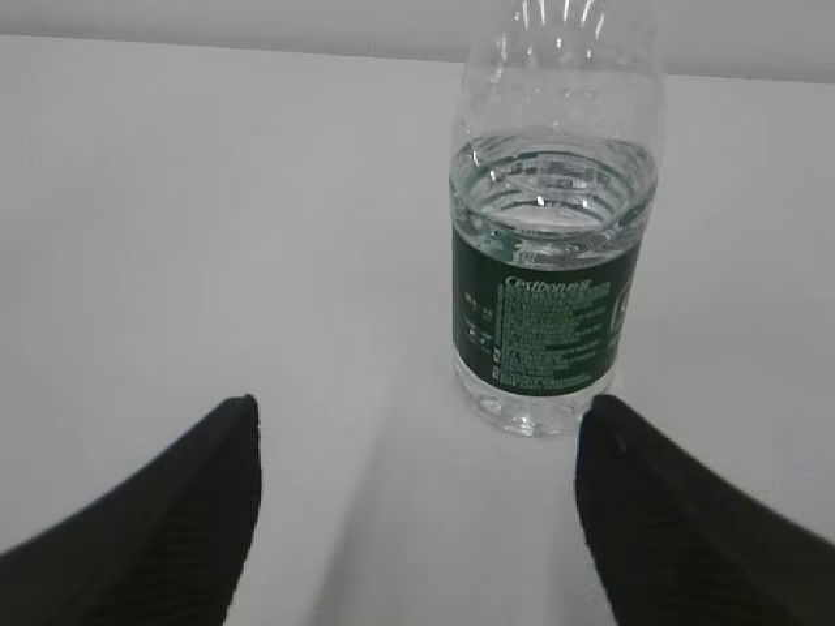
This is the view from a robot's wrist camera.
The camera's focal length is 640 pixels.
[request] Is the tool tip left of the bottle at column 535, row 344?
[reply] Yes.
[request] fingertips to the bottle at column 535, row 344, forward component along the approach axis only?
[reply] Approximately 0.069 meters.
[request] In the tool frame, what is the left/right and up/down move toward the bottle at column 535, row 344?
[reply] Right 0.038 meters, then down 0.023 meters.
